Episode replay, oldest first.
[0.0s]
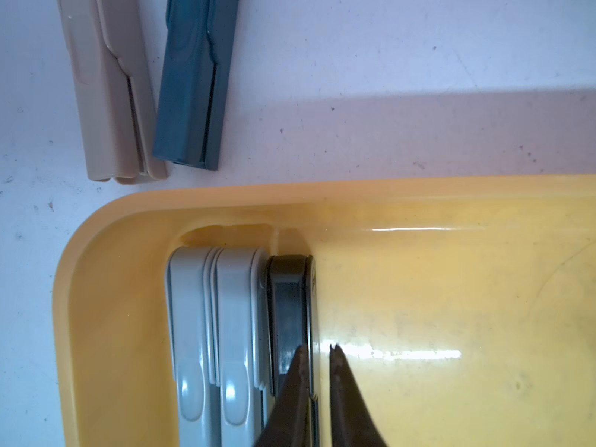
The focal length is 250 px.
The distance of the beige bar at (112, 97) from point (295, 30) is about 11.1 cm.
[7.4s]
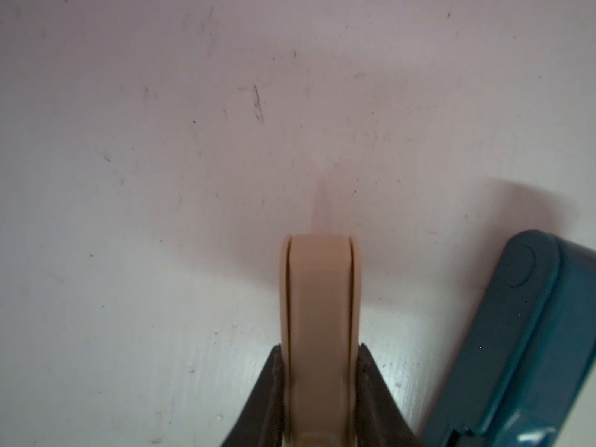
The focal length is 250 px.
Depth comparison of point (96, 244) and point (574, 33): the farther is point (96, 244).
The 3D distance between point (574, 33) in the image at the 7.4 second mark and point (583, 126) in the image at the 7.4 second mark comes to 3.7 cm.
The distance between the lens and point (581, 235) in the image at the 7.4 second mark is 10.1 cm.
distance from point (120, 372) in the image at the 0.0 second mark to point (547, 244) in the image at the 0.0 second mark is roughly 25.6 cm
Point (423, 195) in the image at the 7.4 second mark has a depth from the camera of 11.1 cm.
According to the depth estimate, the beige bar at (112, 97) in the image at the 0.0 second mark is 14.4 cm from the camera.
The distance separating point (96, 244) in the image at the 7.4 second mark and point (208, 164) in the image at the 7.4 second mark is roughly 7.7 cm.
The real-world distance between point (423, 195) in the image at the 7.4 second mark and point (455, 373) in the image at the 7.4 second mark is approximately 7.7 cm.
